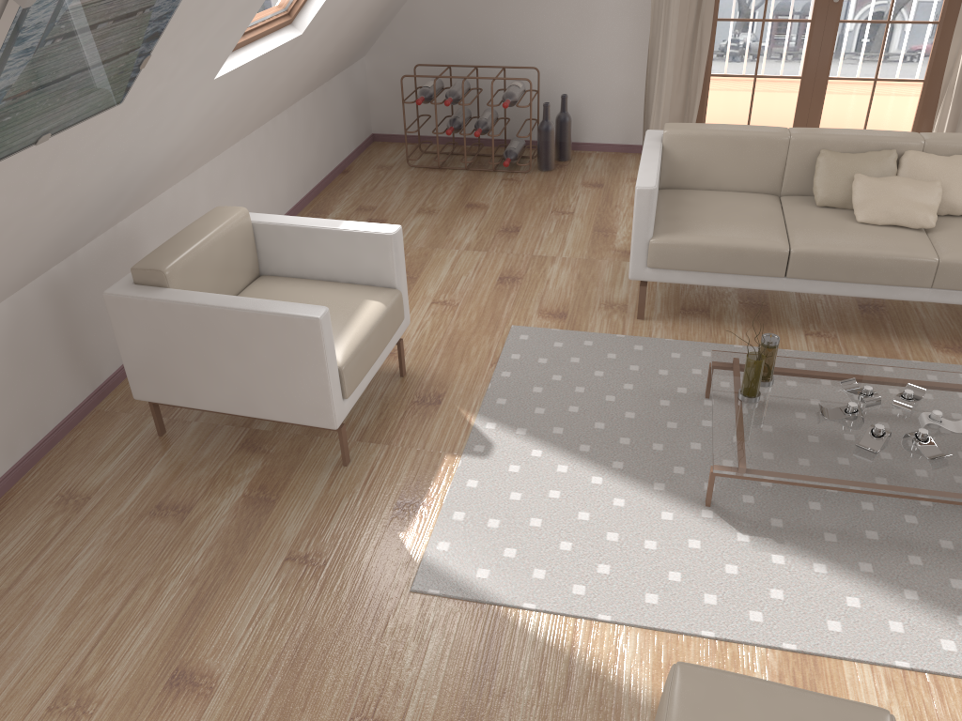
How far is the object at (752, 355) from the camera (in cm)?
283.8
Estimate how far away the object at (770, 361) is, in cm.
296.4
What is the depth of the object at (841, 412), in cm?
281.7
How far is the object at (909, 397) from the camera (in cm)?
288.3
